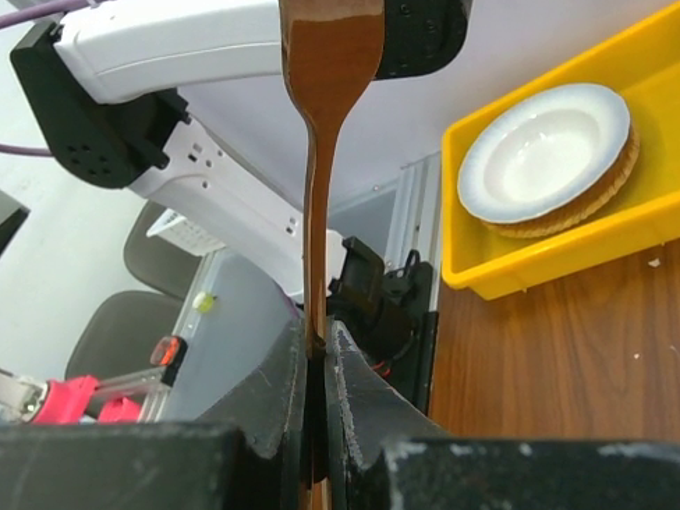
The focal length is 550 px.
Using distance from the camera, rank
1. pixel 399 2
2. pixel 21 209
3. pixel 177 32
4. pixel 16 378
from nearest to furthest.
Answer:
pixel 399 2 → pixel 177 32 → pixel 16 378 → pixel 21 209

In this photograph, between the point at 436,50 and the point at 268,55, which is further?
the point at 268,55

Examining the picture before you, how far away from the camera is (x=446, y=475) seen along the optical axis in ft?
0.10

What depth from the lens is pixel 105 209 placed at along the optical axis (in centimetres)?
241.3

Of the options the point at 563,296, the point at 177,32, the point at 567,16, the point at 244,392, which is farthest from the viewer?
the point at 567,16

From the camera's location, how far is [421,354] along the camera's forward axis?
0.58 metres

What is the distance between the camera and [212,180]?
0.43 meters

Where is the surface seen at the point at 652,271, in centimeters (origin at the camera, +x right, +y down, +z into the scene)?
(26.8, 1.4, 47.4)

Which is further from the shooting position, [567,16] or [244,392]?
[567,16]

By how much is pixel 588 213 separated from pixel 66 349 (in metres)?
2.22

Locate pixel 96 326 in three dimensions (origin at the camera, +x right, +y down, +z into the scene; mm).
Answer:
(-595, 176, 1317)

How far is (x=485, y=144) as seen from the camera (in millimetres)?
643

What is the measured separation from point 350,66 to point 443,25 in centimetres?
17.5

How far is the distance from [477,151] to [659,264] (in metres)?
0.24

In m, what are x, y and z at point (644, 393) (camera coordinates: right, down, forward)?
(0.232, 0.106, 0.421)

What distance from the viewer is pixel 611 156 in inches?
19.97

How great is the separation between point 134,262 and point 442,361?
1149 millimetres

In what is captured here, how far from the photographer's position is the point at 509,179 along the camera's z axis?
0.61 meters

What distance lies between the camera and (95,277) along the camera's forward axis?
7.663 ft

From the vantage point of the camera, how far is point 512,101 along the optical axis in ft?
2.10

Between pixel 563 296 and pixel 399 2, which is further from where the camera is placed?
pixel 563 296

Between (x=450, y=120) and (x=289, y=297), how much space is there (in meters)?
0.36

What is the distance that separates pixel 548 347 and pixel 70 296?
2208mm
